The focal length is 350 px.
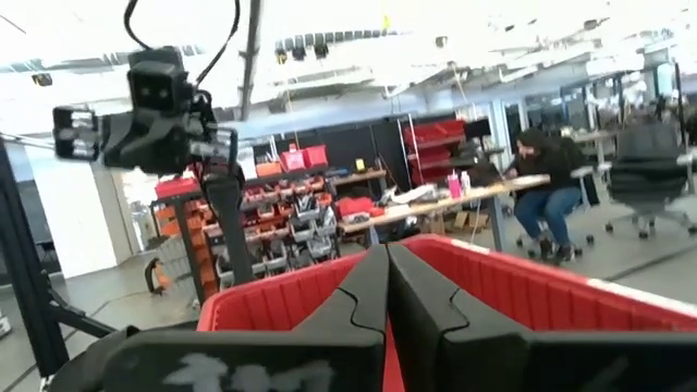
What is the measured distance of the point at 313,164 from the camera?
2444 mm

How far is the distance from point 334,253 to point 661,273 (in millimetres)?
2340

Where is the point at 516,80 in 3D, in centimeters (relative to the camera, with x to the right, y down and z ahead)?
(248.6, -176.1, 522.5)

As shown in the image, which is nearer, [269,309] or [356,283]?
[356,283]

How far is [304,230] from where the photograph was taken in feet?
8.13

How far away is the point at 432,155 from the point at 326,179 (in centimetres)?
252.5

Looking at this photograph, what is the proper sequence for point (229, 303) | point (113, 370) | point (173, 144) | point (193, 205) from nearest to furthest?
point (113, 370)
point (173, 144)
point (229, 303)
point (193, 205)

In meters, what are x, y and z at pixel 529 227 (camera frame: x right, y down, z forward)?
(1.680, 0.267, 3.280)

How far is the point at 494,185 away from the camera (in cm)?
301.0

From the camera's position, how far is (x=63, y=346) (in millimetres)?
642

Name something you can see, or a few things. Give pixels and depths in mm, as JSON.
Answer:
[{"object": "seated person", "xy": [554, 174], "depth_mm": 3047}]

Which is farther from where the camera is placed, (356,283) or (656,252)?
(656,252)

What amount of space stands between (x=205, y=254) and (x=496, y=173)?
8.049ft

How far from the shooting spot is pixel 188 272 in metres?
2.57

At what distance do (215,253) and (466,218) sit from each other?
2.84m

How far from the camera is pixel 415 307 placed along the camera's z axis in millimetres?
72

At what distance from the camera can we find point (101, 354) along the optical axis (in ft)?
1.93

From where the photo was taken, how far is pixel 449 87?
5.35m
